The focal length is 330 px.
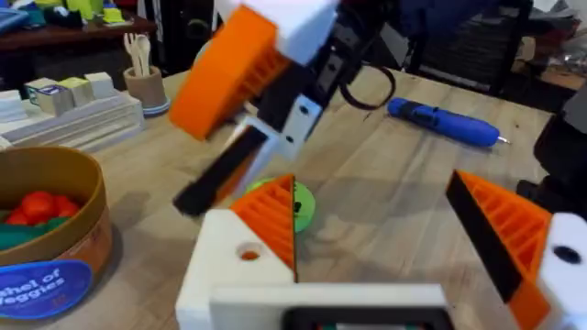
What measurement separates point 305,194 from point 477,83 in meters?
1.520

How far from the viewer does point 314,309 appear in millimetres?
82

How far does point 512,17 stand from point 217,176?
1697 millimetres

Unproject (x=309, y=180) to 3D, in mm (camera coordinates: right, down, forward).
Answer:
(27, 17, 480)

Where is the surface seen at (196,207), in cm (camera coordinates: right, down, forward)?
(-5.6, 2.3, 19.8)

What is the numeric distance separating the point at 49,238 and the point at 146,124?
354 mm

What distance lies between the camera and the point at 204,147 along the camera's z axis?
52.3cm

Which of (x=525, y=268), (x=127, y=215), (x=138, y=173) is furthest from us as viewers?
(x=138, y=173)

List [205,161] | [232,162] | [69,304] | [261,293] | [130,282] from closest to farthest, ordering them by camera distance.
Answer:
1. [261,293]
2. [232,162]
3. [69,304]
4. [130,282]
5. [205,161]

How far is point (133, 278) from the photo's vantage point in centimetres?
32.3

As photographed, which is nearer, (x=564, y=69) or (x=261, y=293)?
(x=261, y=293)

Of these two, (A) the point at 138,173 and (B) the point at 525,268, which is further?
(A) the point at 138,173

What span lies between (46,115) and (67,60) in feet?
8.774

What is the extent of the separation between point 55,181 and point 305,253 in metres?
0.267

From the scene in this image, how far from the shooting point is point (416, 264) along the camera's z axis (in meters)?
0.374

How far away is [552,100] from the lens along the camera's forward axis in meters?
1.496

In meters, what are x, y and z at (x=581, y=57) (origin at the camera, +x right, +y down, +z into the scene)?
(1.345, -0.513, 1.543)

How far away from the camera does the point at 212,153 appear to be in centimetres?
51.0

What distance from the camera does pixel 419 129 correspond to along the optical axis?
649mm

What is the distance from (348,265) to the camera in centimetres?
36.4

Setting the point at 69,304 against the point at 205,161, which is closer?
the point at 69,304

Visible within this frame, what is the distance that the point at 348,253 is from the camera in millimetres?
377
